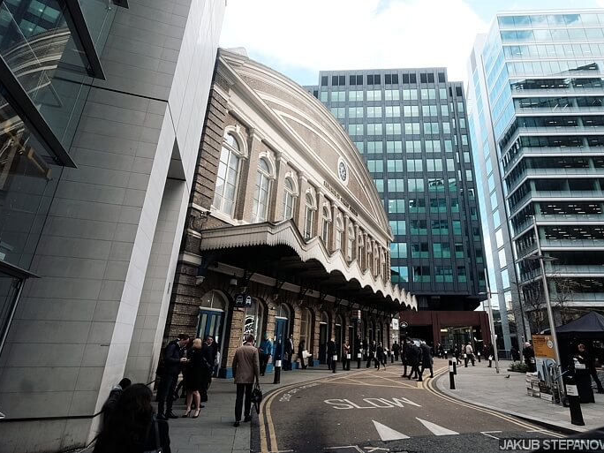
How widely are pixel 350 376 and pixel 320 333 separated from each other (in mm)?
6179

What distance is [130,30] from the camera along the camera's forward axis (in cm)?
768

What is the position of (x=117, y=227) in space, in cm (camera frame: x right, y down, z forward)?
(-356, 2, 638)

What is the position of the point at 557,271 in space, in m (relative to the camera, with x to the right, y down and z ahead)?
(32.09, 5.66, 40.59)

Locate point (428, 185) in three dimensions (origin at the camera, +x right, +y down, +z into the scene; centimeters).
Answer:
(2440, -779, 6260)

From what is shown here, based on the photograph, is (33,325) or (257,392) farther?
(257,392)

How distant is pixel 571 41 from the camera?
54.1m

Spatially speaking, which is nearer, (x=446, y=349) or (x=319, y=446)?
(x=319, y=446)

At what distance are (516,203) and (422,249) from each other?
53.0 feet

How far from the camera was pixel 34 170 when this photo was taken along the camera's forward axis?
513 cm

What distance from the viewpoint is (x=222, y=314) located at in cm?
1416

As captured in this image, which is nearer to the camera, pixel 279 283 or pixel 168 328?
pixel 168 328

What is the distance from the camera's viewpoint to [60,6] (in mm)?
4720

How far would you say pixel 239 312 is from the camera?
46.9 feet

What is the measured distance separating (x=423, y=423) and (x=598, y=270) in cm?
4996

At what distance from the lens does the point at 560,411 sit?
863cm

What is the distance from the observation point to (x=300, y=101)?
2232 cm

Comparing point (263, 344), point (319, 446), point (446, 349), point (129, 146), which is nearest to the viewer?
point (319, 446)

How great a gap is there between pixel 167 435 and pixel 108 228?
466cm

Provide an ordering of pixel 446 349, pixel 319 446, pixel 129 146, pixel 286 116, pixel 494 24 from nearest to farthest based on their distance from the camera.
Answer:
pixel 319 446 → pixel 129 146 → pixel 286 116 → pixel 446 349 → pixel 494 24

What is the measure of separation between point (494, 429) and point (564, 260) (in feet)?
156

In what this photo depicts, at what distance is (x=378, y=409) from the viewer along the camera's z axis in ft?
27.9

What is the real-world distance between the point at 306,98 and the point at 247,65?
605 cm
